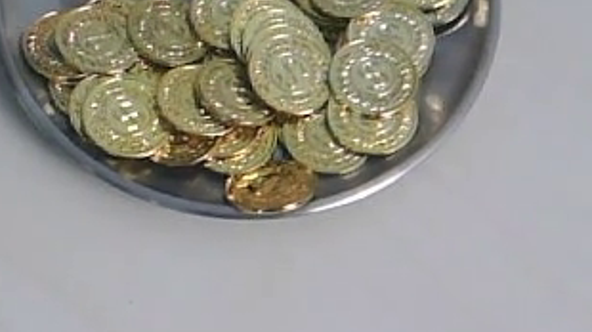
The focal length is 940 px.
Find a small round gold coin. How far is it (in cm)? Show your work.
Location: (279, 187)
Endpoints: (226, 186), (314, 186)
Apparent size = 314 - 226 = 88 px
Real size ≈ 3.3 cm
Depth = focal length · real size / apparent size = 940 · 3.3 / 88 = 35.2 cm
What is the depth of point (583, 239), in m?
0.367
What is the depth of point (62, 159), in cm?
37.0
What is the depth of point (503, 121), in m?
0.386
